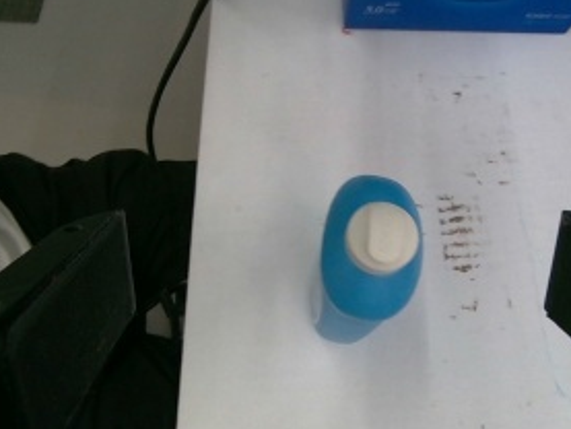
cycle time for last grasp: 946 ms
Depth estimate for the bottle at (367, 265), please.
about 20.1 centimetres

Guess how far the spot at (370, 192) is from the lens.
about 24.2 centimetres

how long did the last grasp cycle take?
946 ms

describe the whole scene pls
A blue bottle with an off-white cap stands on a white tabletop, seen from above. Part of a blue box shows at the top edge, and there are dark scuff marks on the table to the right. Black gripper parts show at the left and right edges, with a black cable and dark fabric off the left side of the table.

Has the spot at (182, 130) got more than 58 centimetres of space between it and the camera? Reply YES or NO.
YES

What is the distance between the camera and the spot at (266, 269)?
about 39.1 centimetres

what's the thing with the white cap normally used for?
holding and dispensing liquid

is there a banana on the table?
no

